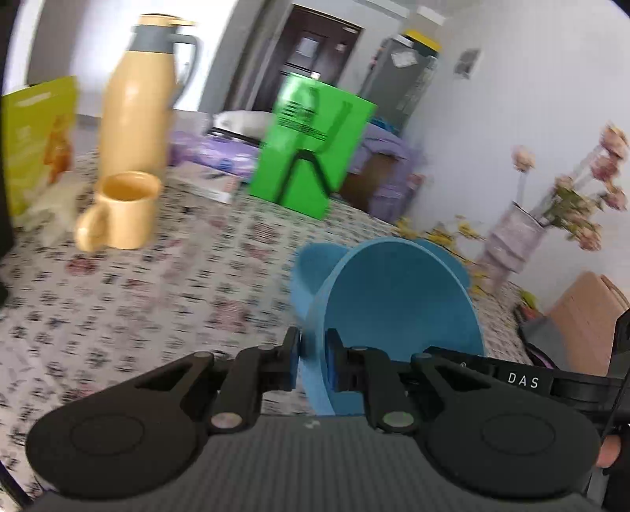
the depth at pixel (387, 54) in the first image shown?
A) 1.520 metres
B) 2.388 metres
B
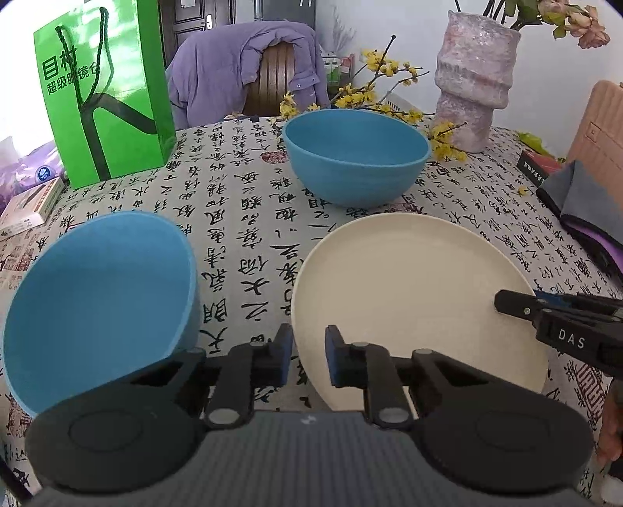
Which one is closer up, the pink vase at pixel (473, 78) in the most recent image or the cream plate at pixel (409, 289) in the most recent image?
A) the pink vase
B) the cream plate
B
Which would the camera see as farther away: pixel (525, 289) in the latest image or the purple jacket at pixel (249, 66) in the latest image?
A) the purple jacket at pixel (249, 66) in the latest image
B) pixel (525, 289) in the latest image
A
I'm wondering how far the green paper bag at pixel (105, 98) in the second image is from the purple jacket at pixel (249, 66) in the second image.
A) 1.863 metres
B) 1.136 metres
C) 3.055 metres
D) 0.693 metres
D
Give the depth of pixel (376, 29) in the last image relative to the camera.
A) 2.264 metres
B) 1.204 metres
B
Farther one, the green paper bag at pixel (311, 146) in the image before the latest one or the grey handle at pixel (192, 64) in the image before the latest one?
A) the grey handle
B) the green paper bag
B
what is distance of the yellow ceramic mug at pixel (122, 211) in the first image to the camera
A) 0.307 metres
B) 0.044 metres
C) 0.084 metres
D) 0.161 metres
A
